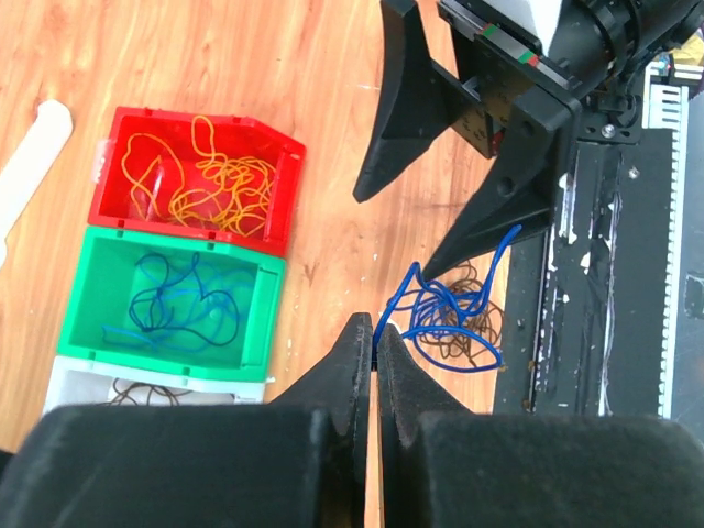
Tell me whether the spot at pixel <458, 248> is closer to the camera than the spot at pixel <342, 307>. Return a boolean. True
Tell me the distance from the camera to the spot at pixel <685, 462>. Approximately 31 mm.
How far from the camera would you say the spot at pixel <333, 241> is? Approximately 505 mm.
From this vantage point, how far off is the spot at pixel <373, 69>? Approximately 532 mm.
how far is the spot at pixel <458, 248> from the spot at pixel <342, 307> in real life Approximately 253 mm.
Estimate, in the real 3D scene, the distance from the spot at pixel <685, 462> to the spot at pixel <575, 254>. Approximately 489 mm.
Please tell me whether the spot at pixel <575, 254> or the spot at pixel <418, 101> is farther from the camera. The spot at pixel <575, 254>.
